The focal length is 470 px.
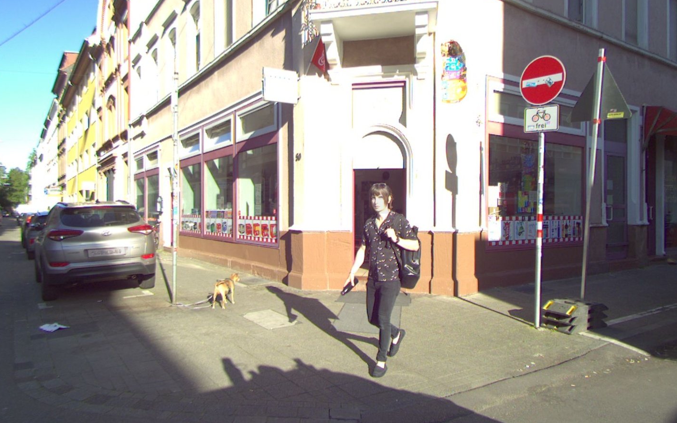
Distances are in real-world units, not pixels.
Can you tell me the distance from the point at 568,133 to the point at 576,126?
0.34 m

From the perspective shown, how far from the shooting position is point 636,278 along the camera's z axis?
32.7ft

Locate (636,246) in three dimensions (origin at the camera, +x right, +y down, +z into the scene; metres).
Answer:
(7.14, 0.81, 11.89)

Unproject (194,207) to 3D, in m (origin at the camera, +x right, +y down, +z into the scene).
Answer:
(-4.61, -0.12, 14.84)

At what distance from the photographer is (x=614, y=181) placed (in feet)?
37.8

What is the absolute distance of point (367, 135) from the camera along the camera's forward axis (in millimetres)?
8441

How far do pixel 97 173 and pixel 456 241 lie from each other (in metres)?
26.6

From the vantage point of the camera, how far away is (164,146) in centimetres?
1607

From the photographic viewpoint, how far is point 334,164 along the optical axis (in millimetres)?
8389

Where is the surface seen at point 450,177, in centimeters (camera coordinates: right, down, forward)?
(185, -55, 800)

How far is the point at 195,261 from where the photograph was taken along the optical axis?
12.7m

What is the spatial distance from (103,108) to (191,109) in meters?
16.0

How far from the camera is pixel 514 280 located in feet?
29.2

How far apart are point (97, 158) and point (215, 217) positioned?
20185 millimetres

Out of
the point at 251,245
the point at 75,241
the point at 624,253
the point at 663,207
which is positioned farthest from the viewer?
the point at 663,207

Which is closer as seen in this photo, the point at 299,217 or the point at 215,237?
the point at 299,217

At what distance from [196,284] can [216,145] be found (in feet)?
13.6

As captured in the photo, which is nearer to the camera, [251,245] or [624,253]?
[251,245]

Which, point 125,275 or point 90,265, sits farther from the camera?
point 125,275

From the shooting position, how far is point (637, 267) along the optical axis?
11.4m

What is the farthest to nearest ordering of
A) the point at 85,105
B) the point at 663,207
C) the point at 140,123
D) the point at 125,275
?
the point at 85,105
the point at 140,123
the point at 663,207
the point at 125,275

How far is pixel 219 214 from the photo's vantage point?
39.2 ft

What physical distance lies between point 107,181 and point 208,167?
590 inches
